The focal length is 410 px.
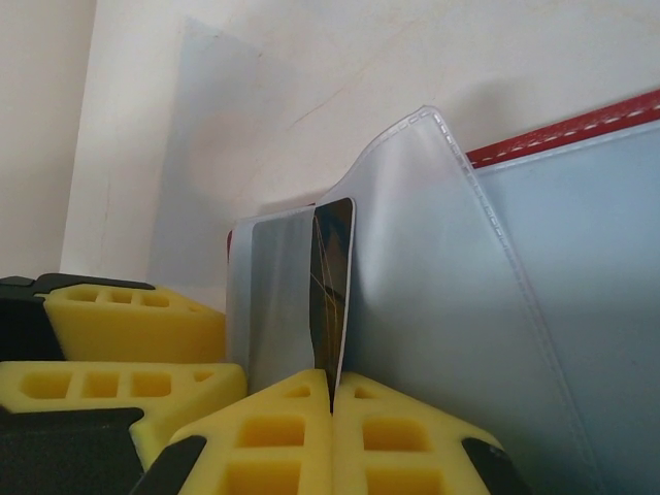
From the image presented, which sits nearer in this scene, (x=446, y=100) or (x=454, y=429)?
(x=454, y=429)

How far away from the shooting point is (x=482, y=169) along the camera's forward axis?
0.08 m

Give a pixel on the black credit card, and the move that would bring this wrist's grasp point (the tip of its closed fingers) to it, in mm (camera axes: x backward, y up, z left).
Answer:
(332, 278), offset (-6, 26, 0)

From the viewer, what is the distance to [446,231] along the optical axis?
3.30 inches

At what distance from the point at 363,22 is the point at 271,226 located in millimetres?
67

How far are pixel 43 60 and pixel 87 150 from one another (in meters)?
0.17

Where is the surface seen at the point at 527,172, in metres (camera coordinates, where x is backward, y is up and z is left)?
(-0.078, 0.014, -0.039)

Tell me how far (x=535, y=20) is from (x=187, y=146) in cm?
17.7

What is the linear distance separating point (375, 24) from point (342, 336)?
0.287 feet

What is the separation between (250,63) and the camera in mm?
169

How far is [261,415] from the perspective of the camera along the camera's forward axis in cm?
7.2

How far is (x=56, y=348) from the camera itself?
0.13m

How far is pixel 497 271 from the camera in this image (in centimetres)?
7.6

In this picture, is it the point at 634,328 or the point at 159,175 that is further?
the point at 159,175

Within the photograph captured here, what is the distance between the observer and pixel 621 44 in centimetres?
6.9

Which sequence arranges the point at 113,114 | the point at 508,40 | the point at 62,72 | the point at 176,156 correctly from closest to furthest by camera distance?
the point at 508,40, the point at 176,156, the point at 113,114, the point at 62,72

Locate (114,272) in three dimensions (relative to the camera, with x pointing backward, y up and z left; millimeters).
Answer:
(-299, -19, 158)

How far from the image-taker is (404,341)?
9.0 cm
